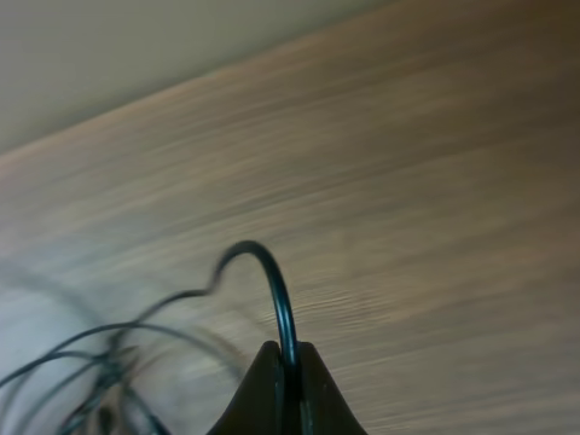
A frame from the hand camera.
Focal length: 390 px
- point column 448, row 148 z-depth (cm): 39.5
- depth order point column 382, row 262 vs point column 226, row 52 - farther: point column 226, row 52
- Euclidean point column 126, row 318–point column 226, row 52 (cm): 36.3
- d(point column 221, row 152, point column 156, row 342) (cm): 22.1
